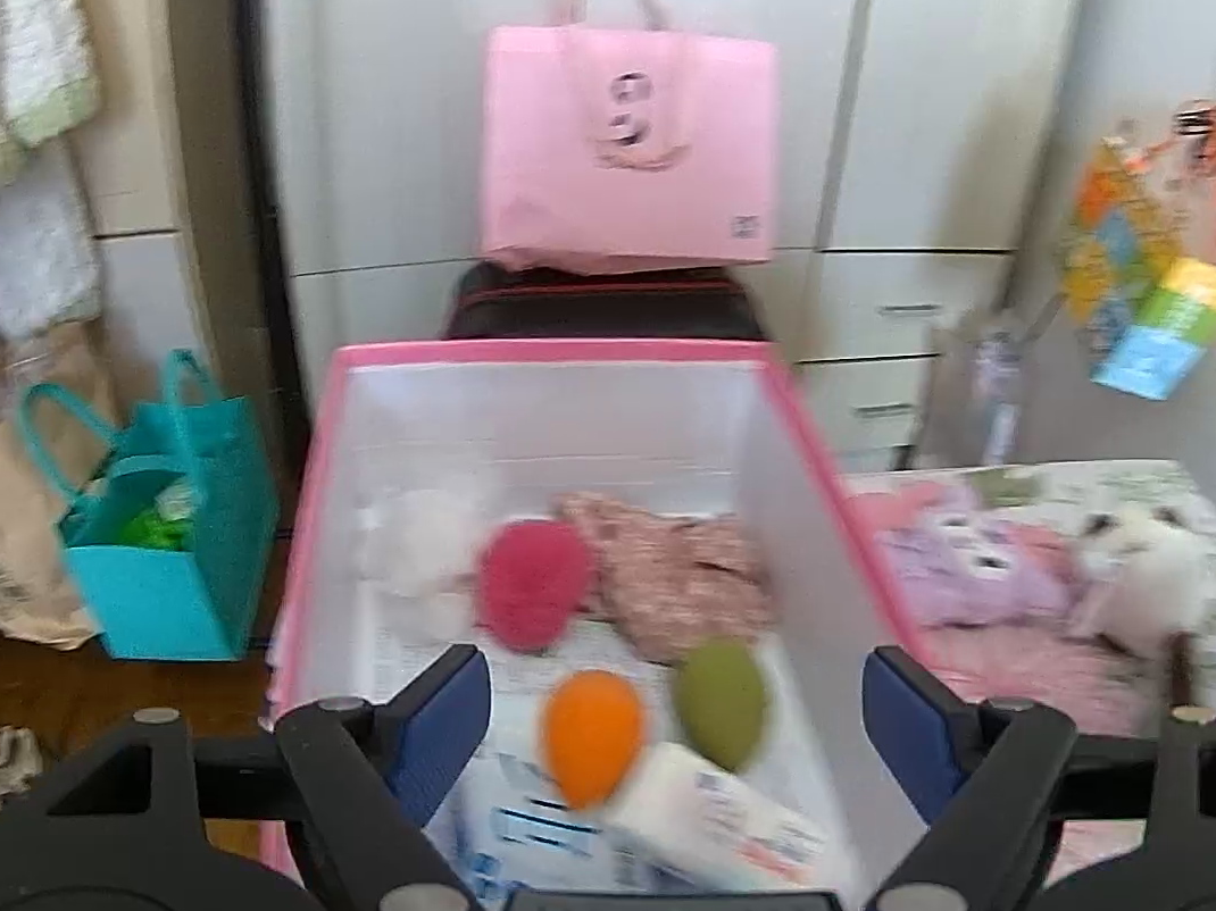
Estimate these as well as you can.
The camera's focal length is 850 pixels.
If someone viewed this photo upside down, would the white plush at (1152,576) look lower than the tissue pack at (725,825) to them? Yes.
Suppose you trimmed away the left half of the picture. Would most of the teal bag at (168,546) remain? No.
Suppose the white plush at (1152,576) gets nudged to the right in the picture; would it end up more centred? No.
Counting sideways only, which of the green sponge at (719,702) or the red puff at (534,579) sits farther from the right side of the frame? The red puff.
